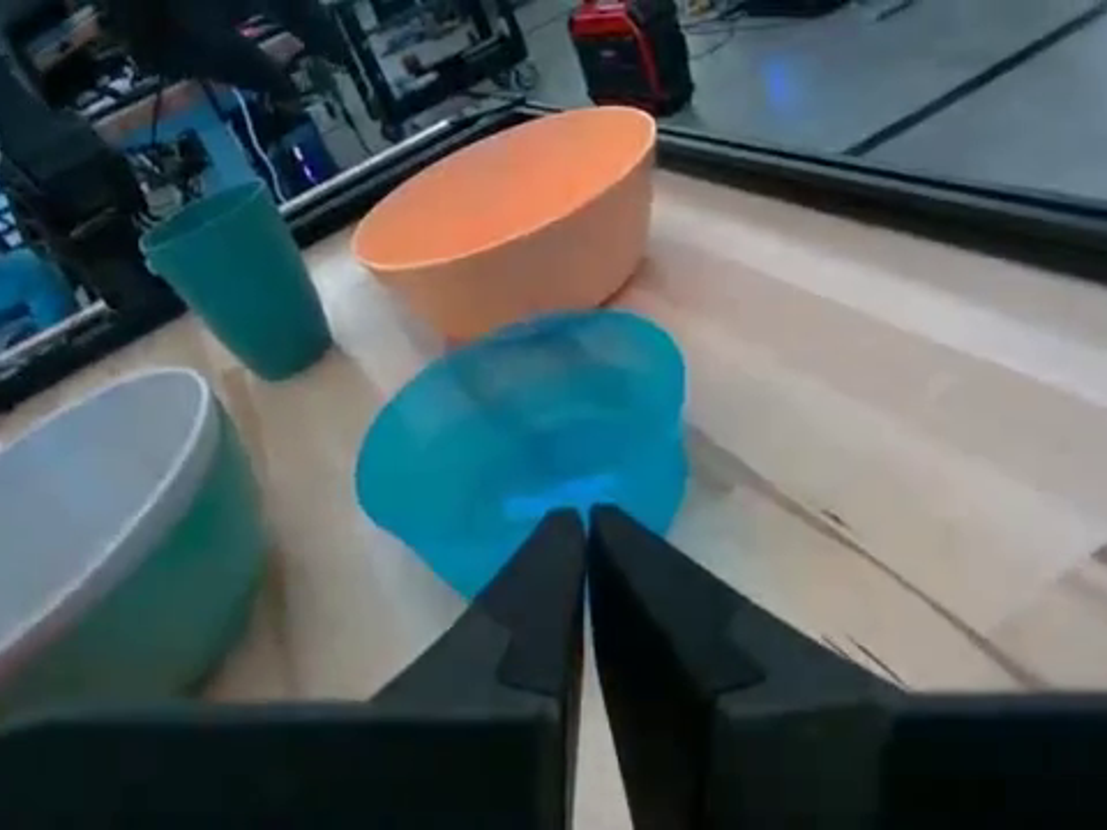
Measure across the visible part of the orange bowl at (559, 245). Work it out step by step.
Physical span ≈ 15.2 cm
Edges: (364, 266), (652, 190)
Span in pixels = √((652 − 364)² + (266 − 190)²) = 298 px
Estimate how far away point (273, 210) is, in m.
0.424
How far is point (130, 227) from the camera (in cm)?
59.5
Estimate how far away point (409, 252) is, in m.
0.427
